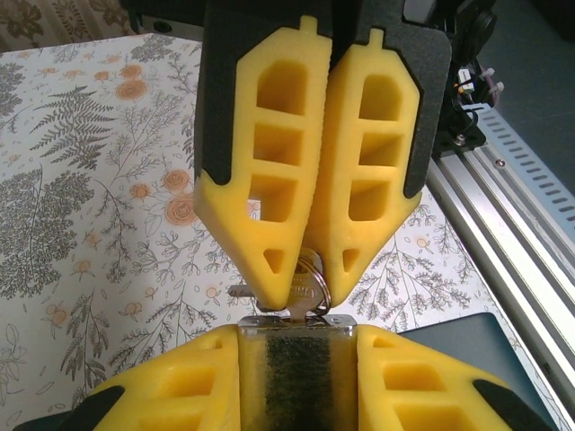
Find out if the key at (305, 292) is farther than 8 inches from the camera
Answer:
No
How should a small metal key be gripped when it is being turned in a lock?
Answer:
Firmly by its head, without bending it.
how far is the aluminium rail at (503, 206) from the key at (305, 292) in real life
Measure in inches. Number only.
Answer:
13.7
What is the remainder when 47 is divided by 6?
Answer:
The remainder is 5.
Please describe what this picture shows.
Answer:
Two yellow-fingered grippers meet above a surface with a botanical print, one holding a key and the other a block-like object with a dark textured front, with a metal rail to the right.
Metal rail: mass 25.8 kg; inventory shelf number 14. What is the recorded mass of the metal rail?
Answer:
25.8 kg
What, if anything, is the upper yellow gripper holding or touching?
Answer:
The upper gripper is holding a metal key by its head.
